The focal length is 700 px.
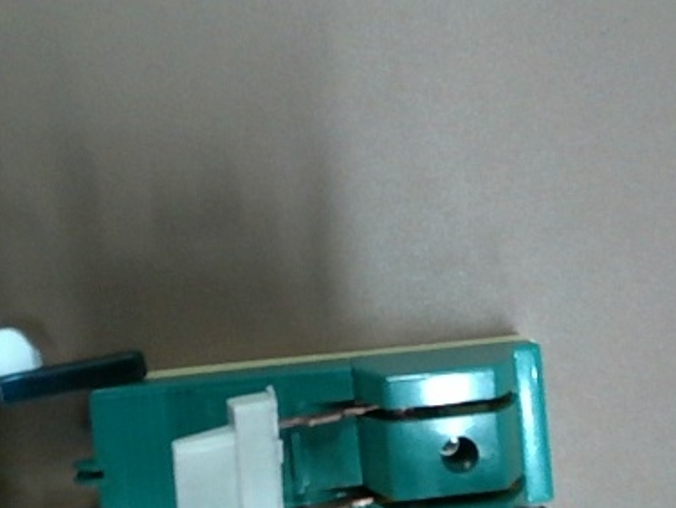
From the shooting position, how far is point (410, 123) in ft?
0.69

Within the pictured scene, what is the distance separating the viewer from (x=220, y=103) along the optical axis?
20.9 cm

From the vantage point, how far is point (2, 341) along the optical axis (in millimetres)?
173

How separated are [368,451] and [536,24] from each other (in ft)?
0.45

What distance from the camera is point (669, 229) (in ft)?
0.70

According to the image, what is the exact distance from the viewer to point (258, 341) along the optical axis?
0.679 feet

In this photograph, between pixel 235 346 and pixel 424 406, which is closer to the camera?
pixel 424 406

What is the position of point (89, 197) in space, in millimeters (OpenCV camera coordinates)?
(-73, -17, 207)

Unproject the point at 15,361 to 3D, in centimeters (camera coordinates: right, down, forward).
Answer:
(-8.0, 2.7, 17.4)

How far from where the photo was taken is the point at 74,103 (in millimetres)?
207

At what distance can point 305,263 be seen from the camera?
0.683 ft

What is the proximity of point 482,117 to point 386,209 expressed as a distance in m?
0.04

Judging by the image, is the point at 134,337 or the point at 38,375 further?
the point at 134,337

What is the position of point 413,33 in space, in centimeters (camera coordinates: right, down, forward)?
(2.3, -6.6, 21.2)

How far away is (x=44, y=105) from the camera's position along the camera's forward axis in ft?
0.68

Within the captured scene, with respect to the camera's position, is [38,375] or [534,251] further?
[534,251]

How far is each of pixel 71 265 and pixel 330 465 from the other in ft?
0.32

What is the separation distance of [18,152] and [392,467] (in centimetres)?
14.0

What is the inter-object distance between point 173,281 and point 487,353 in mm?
93

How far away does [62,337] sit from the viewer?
0.673 feet

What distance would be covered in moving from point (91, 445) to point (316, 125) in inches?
4.55
